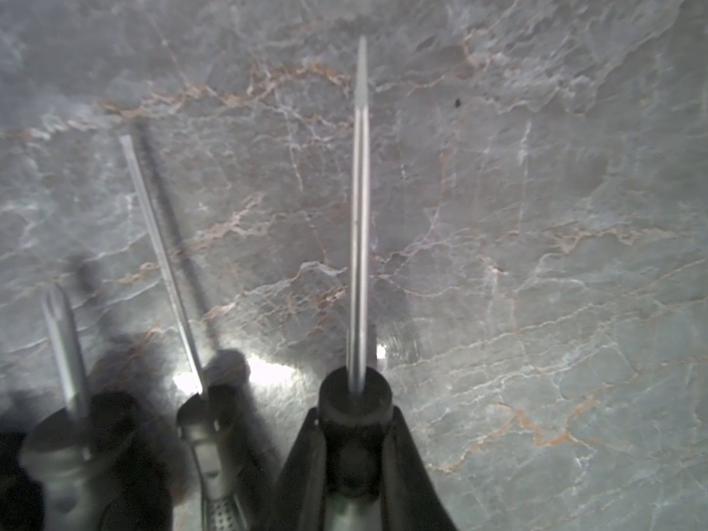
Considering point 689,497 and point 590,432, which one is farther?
point 689,497

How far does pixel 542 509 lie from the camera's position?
14.5 centimetres

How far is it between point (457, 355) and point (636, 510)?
5.40 inches

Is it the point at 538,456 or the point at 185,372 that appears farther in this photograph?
the point at 538,456

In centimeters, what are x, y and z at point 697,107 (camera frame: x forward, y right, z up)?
(9.8, 11.2, 4.8)

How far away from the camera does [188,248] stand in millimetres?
91

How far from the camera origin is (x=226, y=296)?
0.096 meters

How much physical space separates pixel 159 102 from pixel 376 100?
0.196ft

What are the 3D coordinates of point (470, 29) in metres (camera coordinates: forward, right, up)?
(0.083, 0.033, 0.062)

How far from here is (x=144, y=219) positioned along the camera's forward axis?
0.284 feet

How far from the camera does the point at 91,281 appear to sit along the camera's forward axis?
90 millimetres

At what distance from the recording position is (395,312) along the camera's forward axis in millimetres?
105

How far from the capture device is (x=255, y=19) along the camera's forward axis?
7.6cm

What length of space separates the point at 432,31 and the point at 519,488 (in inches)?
6.85

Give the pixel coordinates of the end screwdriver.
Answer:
(359,207)

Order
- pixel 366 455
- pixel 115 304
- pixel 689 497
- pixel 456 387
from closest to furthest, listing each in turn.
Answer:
pixel 366 455 < pixel 115 304 < pixel 456 387 < pixel 689 497

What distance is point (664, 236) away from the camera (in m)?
0.110

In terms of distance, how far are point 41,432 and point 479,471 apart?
15.6 cm
